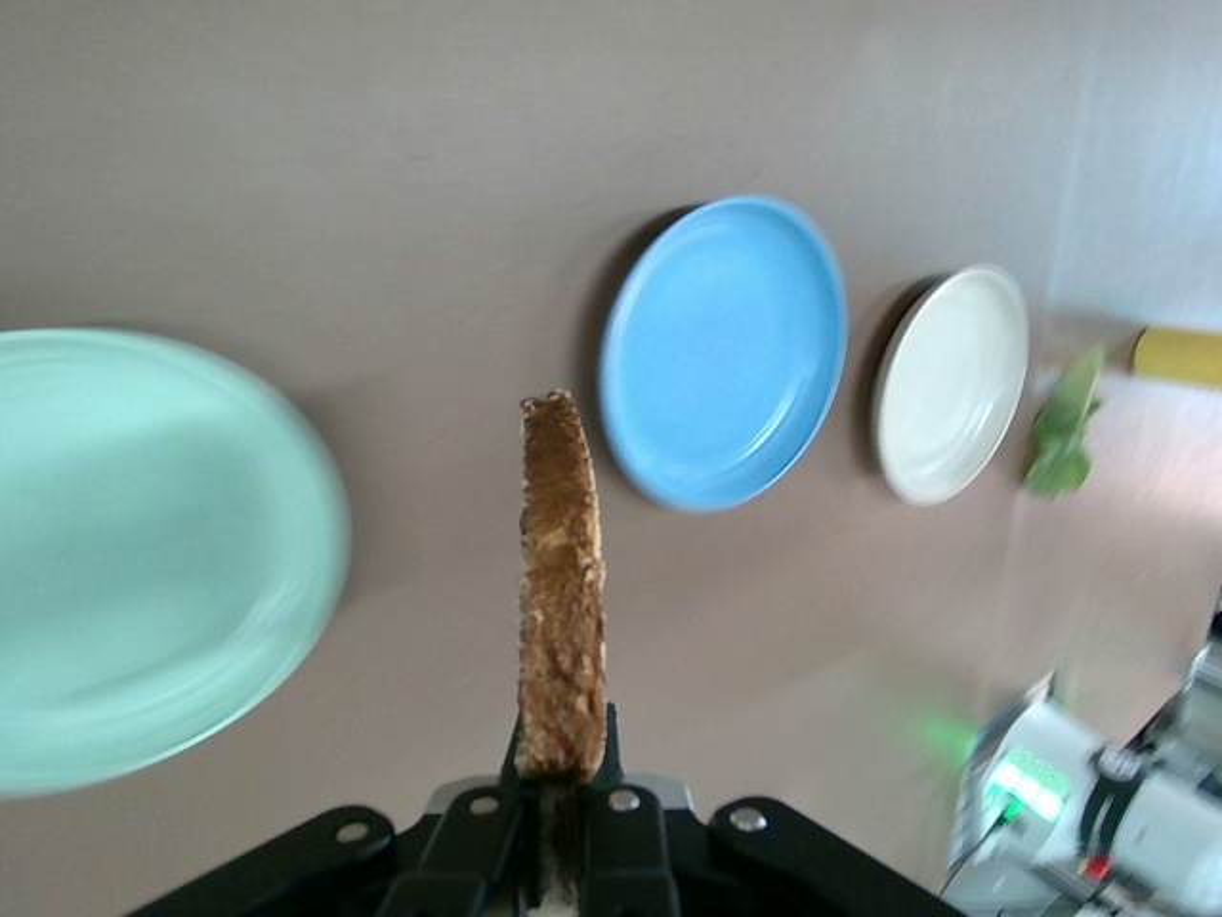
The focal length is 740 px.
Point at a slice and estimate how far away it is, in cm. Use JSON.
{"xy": [562, 612], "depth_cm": 11.5}
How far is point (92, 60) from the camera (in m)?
0.280
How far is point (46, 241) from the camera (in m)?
0.286
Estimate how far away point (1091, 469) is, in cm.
87.9
